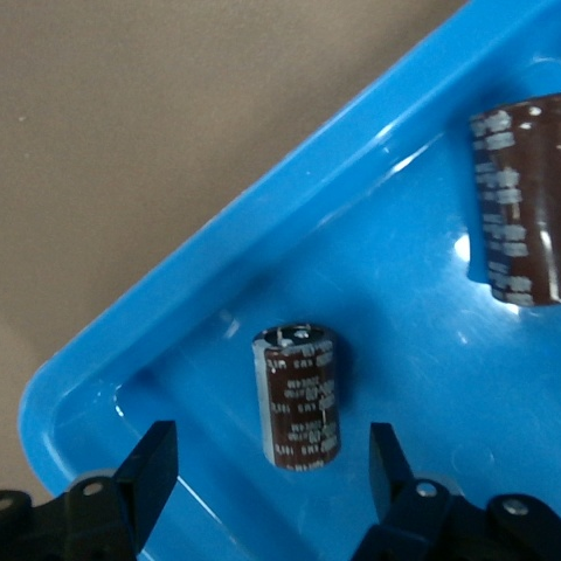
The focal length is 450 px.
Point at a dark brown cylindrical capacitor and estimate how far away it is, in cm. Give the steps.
Pixel: (528, 181)
Opposite edges: (521, 102), (540, 305)
Span in the image = √((540 − 521)² + (305 − 102)²) = 204 px
Real span ≈ 6.0 cm
Distance from the camera = focal length × real span ÷ span in the image = 450 × 6.0 ÷ 204 = 13.2 cm
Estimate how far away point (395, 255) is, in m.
0.165
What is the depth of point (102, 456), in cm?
17.9
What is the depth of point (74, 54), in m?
0.162
